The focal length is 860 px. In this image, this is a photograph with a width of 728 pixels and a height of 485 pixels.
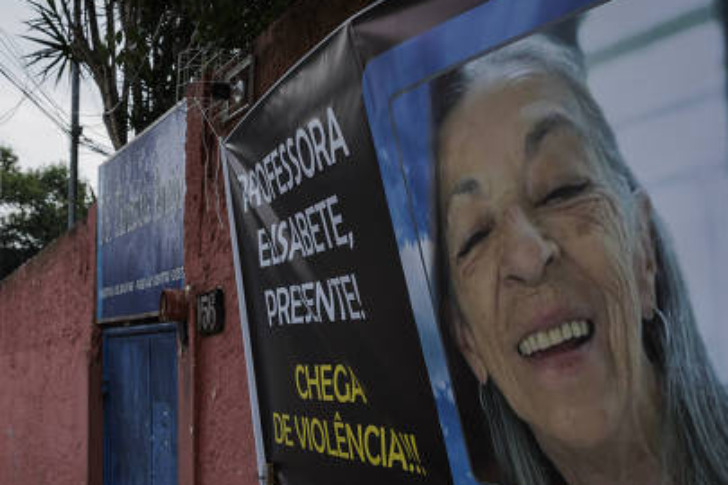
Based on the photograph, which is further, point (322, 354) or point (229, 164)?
point (229, 164)

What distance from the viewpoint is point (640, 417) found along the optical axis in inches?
57.5

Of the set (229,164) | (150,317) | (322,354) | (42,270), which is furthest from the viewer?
(42,270)

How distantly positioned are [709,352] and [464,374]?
697 millimetres

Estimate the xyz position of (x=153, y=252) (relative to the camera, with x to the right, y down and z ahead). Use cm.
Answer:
(-106, 6, 438)

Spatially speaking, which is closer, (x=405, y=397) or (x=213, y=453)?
(x=405, y=397)

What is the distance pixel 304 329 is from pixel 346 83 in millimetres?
764

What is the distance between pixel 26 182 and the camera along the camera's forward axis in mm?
34069

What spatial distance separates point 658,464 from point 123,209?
401 centimetres

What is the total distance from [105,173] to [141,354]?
1216mm

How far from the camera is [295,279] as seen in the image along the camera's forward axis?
2654mm

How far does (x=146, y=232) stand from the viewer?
451 centimetres

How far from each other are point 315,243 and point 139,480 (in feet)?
9.12

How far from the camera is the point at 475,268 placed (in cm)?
187

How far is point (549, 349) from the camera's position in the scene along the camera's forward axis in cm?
167

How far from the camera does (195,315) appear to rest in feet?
12.4

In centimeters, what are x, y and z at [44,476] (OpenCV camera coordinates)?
(-246, 181, 653)

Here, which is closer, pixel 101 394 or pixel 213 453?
pixel 213 453

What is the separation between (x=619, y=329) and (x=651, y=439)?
20 centimetres

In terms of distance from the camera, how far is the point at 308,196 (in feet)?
8.31

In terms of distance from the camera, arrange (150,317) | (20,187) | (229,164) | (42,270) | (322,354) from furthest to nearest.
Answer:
(20,187)
(42,270)
(150,317)
(229,164)
(322,354)

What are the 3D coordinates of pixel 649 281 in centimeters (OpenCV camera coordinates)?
(48, 7, 143)

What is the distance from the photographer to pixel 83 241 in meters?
5.74
